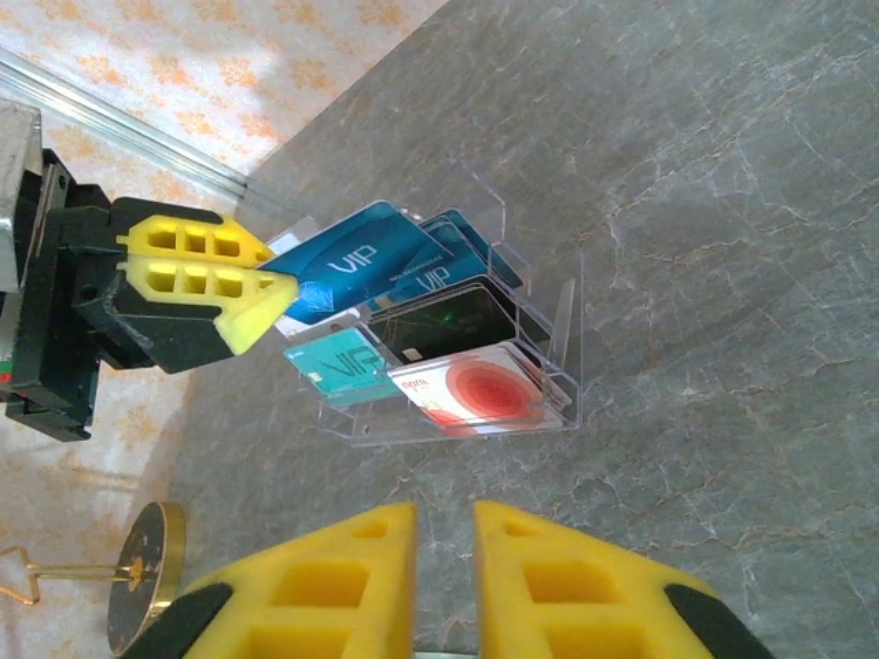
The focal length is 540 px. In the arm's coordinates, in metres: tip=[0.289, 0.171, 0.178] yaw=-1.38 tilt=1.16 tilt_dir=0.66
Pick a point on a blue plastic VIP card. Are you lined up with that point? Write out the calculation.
Blue plastic VIP card: at (345, 268)
Where the gripper would land if lowered vertically: (775, 573)
Offset right in the picture ≈ -0.094 m
Offset up in the picture ≈ 0.117 m
Picture right, in the arm's axes = (cos(yaw), sin(yaw)) = (cos(-1.38), sin(-1.38)) = (0.190, -0.982)
Picture up, in the arm's axes = (-sin(yaw), cos(yaw)) = (0.982, 0.190)
Move = offset right × picture right + offset up × picture up = -0.094 × (0.190, -0.982) + 0.117 × (0.982, 0.190) = (0.097, 0.115) m
Target = tip + move = (0.289, 0.171) + (0.097, 0.115) = (0.386, 0.286) m
Distance to move = √(0.097² + 0.115²) = 0.150 m
Lined up (within 0.02 m)? 0.150 ≥ 0.02, so no
